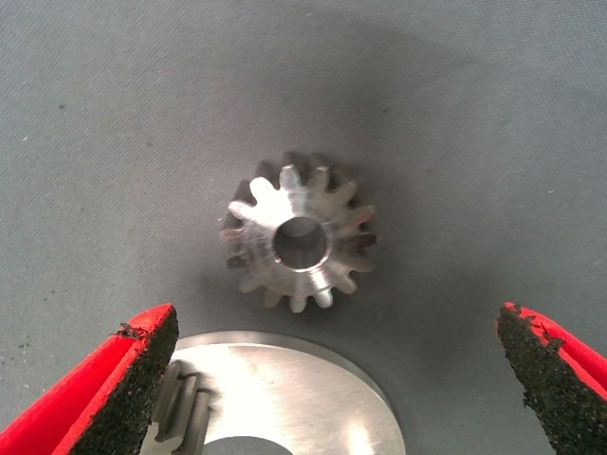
Give the 3D distance separating point (x=487, y=371) and point (x=59, y=317). Tell me briefly. Roughly 158 mm.
From the camera, how far is the gear at (x=301, y=238)? Tell me briefly. Looks like 107 mm.
need distance the gear at (x=301, y=238) to point (x=458, y=336)
Tell me briefly. Estimated: 74 mm.
Give an estimate of the distance between point (x=89, y=274) and point (x=559, y=41). Tell me briefly. Best guess: 156 mm.
Answer this for the image: point (x=559, y=41) closer to the camera than point (x=458, y=336)? Write 1 for yes and 0 for no. 1
